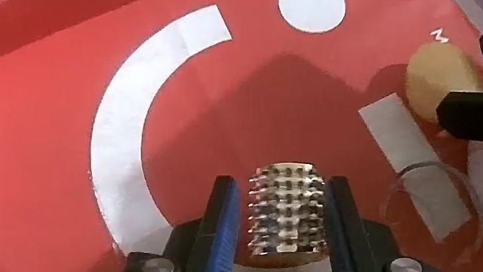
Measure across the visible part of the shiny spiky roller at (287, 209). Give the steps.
Real size ≈ 2.6 cm
Opposite edges: (287, 163), (287, 255)
Apparent size = 255 - 163 = 92 px
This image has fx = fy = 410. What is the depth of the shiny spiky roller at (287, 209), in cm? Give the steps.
Distance = focal length · real size / apparent size = 410 · 2.6 / 92 = 11.6 cm
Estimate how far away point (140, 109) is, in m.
0.157
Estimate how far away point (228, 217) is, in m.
0.100
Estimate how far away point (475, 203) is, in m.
0.147
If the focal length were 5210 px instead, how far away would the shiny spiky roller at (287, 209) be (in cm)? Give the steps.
Distance = focal length · real size / apparent size = 5210 · 2.6 / 92 = 147.2 cm
